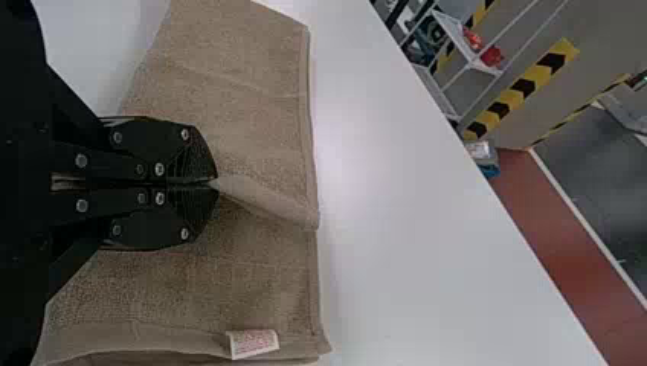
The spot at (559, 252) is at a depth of 215.9 cm.
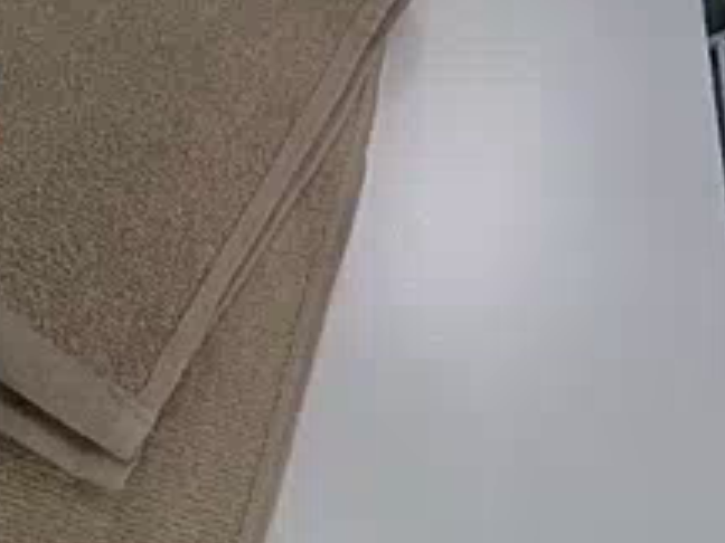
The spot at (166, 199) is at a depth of 23.1 cm.
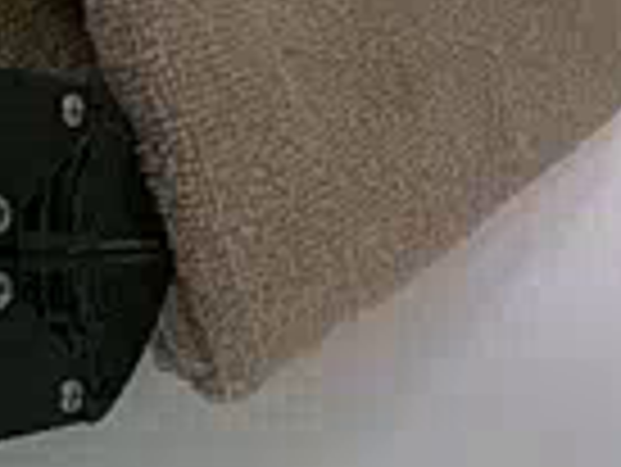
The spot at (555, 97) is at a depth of 27.1 cm.
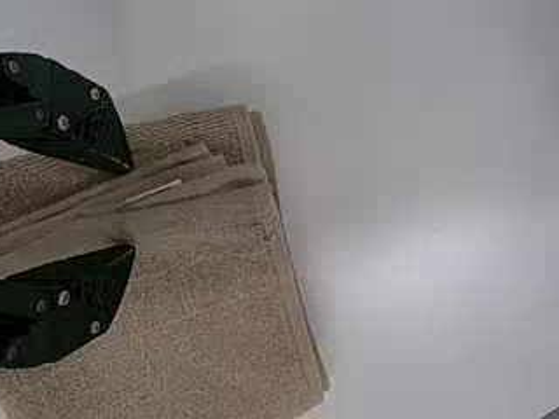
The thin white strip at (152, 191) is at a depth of 18.6 cm.
